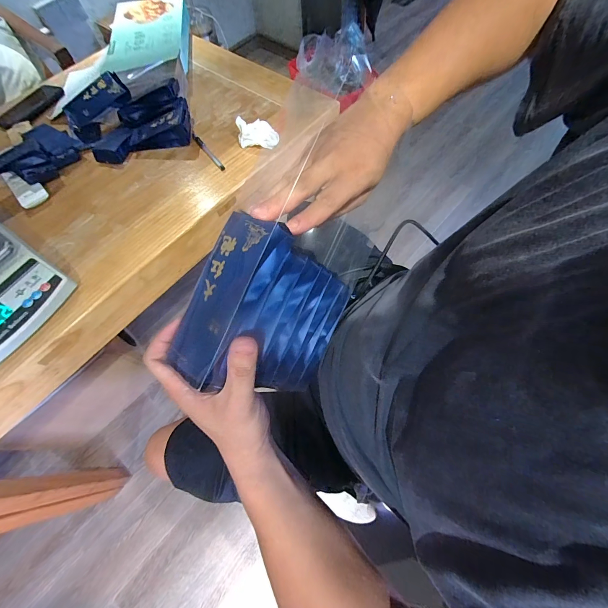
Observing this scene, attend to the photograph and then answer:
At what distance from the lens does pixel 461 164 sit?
165.7 centimetres

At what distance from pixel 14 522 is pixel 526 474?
966mm

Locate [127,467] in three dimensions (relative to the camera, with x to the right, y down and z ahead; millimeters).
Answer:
(-612, 569, 1019)

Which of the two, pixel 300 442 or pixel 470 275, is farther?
pixel 300 442

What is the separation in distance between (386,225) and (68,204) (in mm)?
1265

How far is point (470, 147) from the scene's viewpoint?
1678 mm

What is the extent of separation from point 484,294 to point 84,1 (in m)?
2.200

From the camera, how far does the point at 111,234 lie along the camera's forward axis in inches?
21.28

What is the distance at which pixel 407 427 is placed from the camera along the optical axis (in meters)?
0.247

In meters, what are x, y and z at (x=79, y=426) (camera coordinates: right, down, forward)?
(-0.742, 0.405, 0.969)

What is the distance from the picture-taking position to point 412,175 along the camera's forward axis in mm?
1606

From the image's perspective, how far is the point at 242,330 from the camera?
0.790 feet

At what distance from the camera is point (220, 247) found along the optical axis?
241 mm

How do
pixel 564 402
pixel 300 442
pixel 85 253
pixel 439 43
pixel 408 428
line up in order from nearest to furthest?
pixel 564 402
pixel 408 428
pixel 439 43
pixel 300 442
pixel 85 253

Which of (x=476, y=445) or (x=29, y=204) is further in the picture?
(x=29, y=204)

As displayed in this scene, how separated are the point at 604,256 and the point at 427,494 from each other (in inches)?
7.18

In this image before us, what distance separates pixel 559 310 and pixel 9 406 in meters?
0.706

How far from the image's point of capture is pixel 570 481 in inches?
5.39

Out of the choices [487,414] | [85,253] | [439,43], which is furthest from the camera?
[85,253]

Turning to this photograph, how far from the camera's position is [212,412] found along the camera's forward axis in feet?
0.778

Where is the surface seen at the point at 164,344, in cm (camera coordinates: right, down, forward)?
(-11.9, 3.5, 25.0)

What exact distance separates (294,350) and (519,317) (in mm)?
194

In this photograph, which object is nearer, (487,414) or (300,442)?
(487,414)
